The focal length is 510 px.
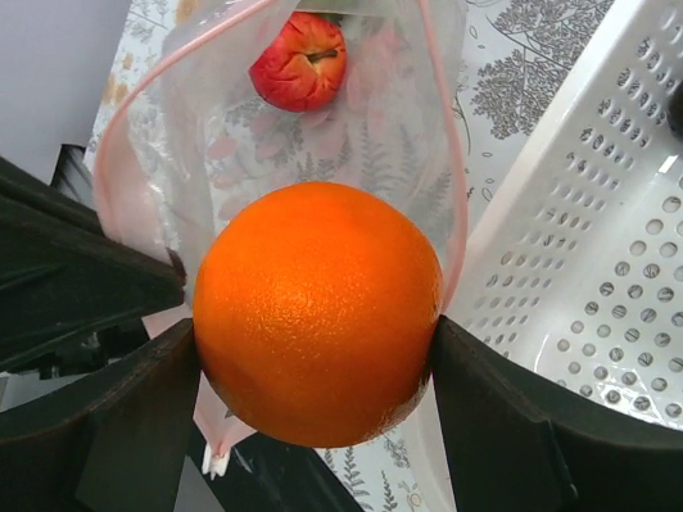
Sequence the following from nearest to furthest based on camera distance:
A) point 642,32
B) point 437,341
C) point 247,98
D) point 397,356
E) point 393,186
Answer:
point 397,356
point 437,341
point 642,32
point 393,186
point 247,98

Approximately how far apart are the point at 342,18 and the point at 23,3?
1.317 feet

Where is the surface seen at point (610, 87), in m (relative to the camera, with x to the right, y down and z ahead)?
(0.100, -0.063, 0.191)

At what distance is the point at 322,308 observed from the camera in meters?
0.115

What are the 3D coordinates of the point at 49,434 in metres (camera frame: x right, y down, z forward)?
(-0.039, 0.024, 0.065)

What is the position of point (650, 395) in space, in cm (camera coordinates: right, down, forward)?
(14.4, 6.5, 23.7)

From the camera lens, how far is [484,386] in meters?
0.103

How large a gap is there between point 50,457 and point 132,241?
0.094m

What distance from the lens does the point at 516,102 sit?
11.30 inches

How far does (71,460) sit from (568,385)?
24.8 centimetres

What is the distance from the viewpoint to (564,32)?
10.73 inches

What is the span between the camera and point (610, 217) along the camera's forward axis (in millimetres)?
247

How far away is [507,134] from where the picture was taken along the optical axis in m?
0.289

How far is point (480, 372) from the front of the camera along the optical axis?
106mm

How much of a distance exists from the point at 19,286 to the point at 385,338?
0.103m

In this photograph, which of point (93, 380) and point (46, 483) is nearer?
point (46, 483)

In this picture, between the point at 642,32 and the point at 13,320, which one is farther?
the point at 642,32

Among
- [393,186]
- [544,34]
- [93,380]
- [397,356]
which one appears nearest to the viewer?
[93,380]

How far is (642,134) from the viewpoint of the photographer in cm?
22.5

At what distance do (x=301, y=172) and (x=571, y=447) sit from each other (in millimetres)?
338

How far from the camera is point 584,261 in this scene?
0.254 metres

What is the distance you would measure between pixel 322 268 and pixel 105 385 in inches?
2.04

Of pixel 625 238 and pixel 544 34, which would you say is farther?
pixel 544 34
